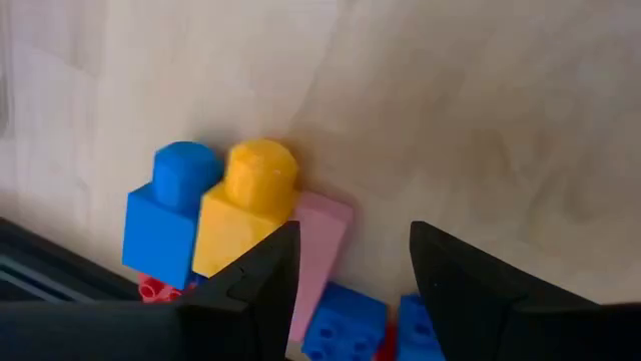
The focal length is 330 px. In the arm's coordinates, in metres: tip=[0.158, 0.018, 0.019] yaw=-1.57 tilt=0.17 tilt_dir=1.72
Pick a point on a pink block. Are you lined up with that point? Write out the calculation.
Pink block: at (323, 241)
Going straight down, the gripper lands at: (359, 199)
Gap right in the picture ≈ -0.013 m
Gap up in the picture ≈ -0.013 m
Picture right, in the arm's axes = (cos(yaw), sin(yaw)) = (cos(-1.57), sin(-1.57)) = (0.001, -1.000)
Picture up, in the arm's axes = (-sin(yaw), cos(yaw)) = (1.000, 0.001)
Move = gap right × picture right + gap up × picture up = -0.013 × (0.001, -1.000) + (-0.013) × (1.000, 0.001) = (-0.013, 0.013) m
Target = tip + move = (0.158, 0.018) + (-0.013, 0.013) = (0.145, 0.031) m
Distance to move = √((-0.013)² + 0.013²) = 0.018 m
Lined up (within 0.02 m)? 0.018 < 0.02, so yes
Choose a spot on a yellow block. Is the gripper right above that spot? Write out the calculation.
Yellow block: at (248, 205)
Going straight down, the gripper lands at: (359, 199)
Gap right in the picture ≈ -0.039 m
Gap up in the picture ≈ 0.006 m
Picture right, in the arm's axes = (cos(yaw), sin(yaw)) = (cos(-1.57), sin(-1.57)) = (0.001, -1.000)
Picture up, in the arm's axes = (-sin(yaw), cos(yaw)) = (1.000, 0.001)
Move = gap right × picture right + gap up × picture up = -0.039 × (0.001, -1.000) + 0.006 × (1.000, 0.001) = (0.006, 0.039) m
Target = tip + move = (0.158, 0.018) + (0.006, 0.039) = (0.164, 0.057) m
Distance to move = √(0.006² + 0.039²) = 0.039 m
Lined up (within 0.02 m)? 0.039 ≥ 0.02, so no
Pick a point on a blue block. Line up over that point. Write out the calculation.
Blue block: at (168, 218)
Going straight down, the gripper lands at: (359, 199)
Gap right in the picture ≈ -0.073 m
Gap up in the picture ≈ -0.002 m
Picture right, in the arm's axes = (cos(yaw), sin(yaw)) = (cos(-1.57), sin(-1.57)) = (0.001, -1.000)
Picture up, in the arm's axes = (-sin(yaw), cos(yaw)) = (1.000, 0.001)
Move = gap right × picture right + gap up × picture up = -0.073 × (0.001, -1.000) + (-0.002) × (1.000, 0.001) = (-0.002, 0.073) m
Target = tip + move = (0.158, 0.018) + (-0.002, 0.073) = (0.156, 0.091) m
Distance to move = √((-0.002)² + 0.073²) = 0.073 m
Lined up before moving (within 0.02 m)? 0.073 ≥ 0.02, so no
